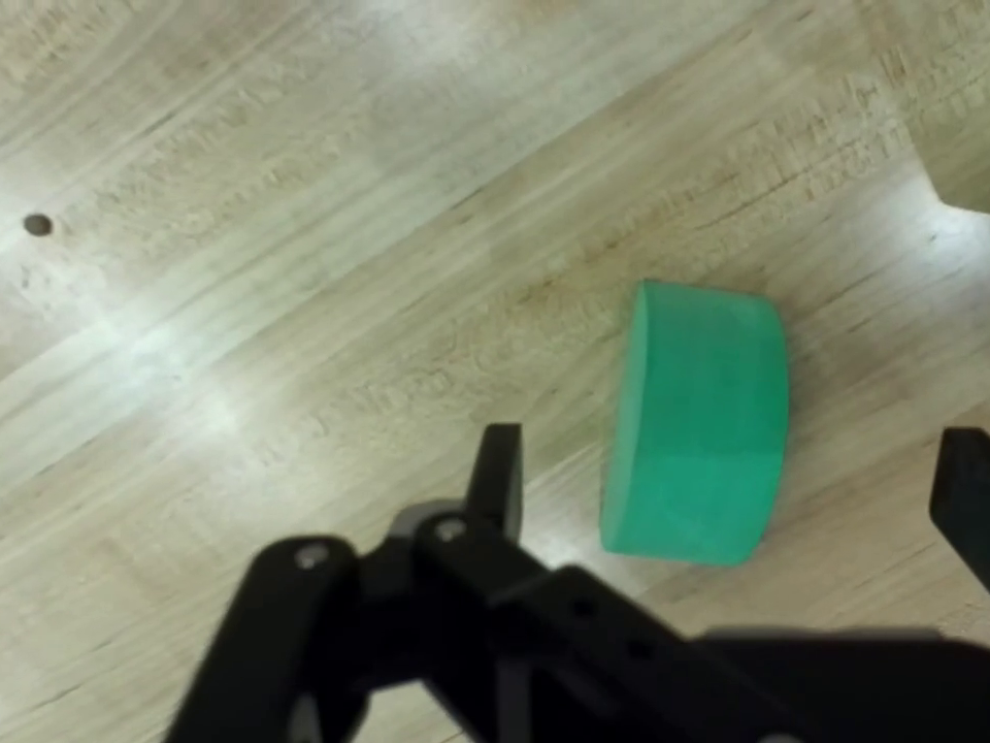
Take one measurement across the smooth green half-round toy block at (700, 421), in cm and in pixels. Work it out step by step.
True span ≈ 7.4 cm
Endpoints: (679, 560), (721, 290)
Apparent span = √((721 - 679)² + (560 - 290)²) = 273 px
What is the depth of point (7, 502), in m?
0.248
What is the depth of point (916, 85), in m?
0.215
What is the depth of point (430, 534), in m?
0.111
